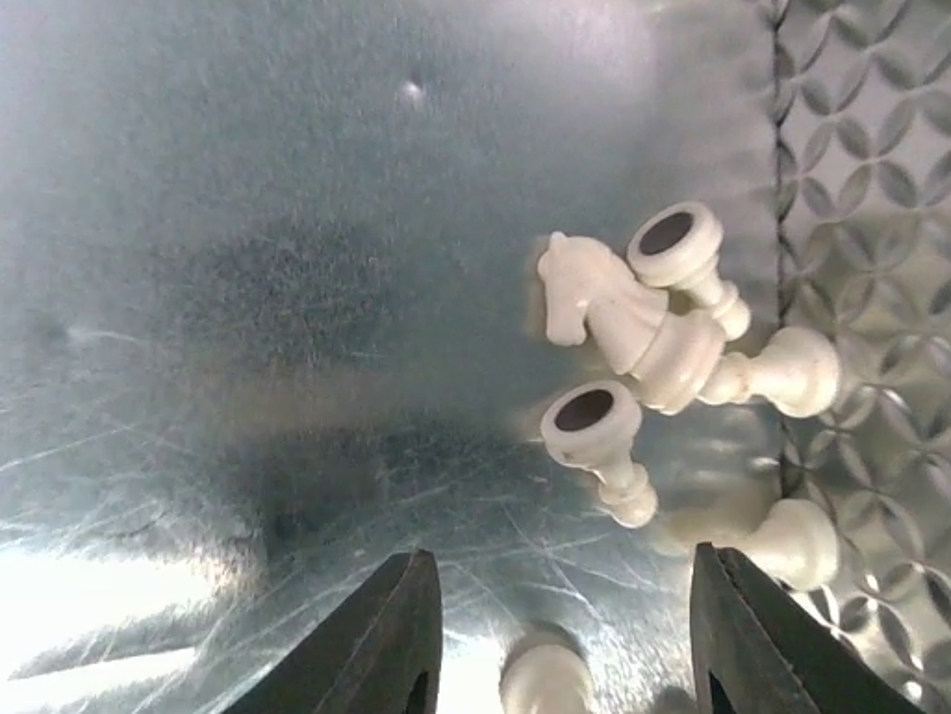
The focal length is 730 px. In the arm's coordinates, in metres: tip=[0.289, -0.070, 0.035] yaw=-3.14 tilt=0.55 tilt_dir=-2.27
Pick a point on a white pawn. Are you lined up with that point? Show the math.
White pawn: at (590, 425)
Spot straight below the gripper: (509, 536)
Offset right in the image ≈ 0.010 m
Offset up in the image ≈ 0.020 m
Image right, in the arm's axes = (cos(yaw), sin(yaw)) = (cos(-3.14), sin(-3.14)) = (-1.000, -0.002)
Image up, in the arm's axes = (-sin(yaw), cos(yaw)) = (0.002, -1.000)
Move = offset right × image right + offset up × image up = 0.010 × (-1.000, -0.002) + 0.020 × (0.002, -1.000) = (-0.010, -0.020) m
Goal = tip + move = (0.289, -0.070) + (-0.010, -0.020) = (0.279, -0.090) m
Length of the move = √((-0.010)² + (-0.020)²) = 0.022 m
Lined up (within 0.02 m)? 0.022 ≥ 0.02, so no
